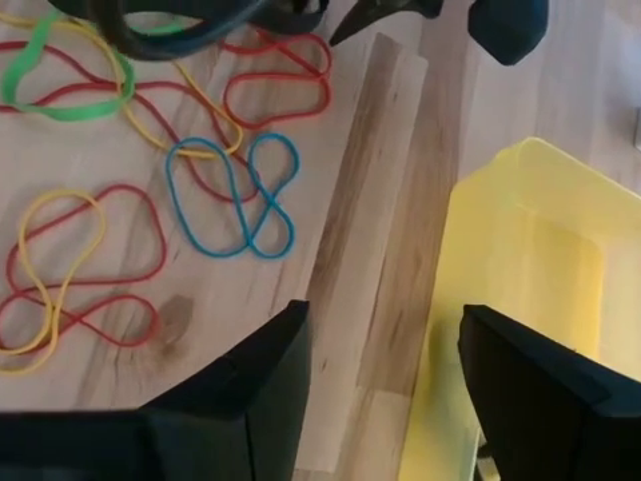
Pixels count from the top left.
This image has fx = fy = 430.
[request] Where along the depth axis is the bin located at <542, 254>, counting from the camera in inches?
[reply] around 12.7 inches
[request] Where along the depth axis is the point at <238, 70>, counting from the camera in inches?
[reply] around 9.8 inches
[request] Where along the depth axis is the point at <206, 306>, counting from the camera in inches?
[reply] around 8.9 inches
